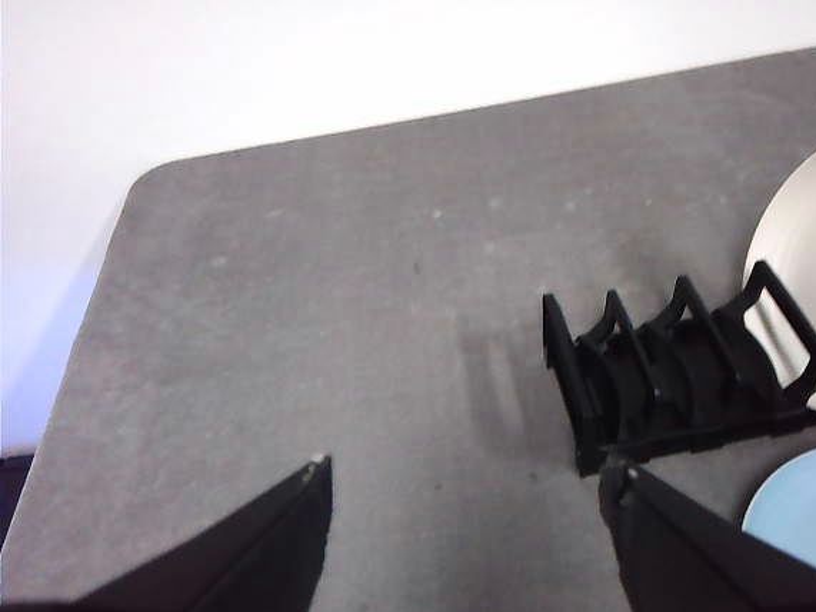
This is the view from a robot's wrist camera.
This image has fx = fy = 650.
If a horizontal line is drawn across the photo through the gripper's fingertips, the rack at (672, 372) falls above it.
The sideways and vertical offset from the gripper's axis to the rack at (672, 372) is 6.4 in to the right and 5.1 in down.
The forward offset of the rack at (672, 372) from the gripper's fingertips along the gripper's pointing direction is 14.1 in.
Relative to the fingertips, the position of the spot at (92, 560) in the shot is lower.
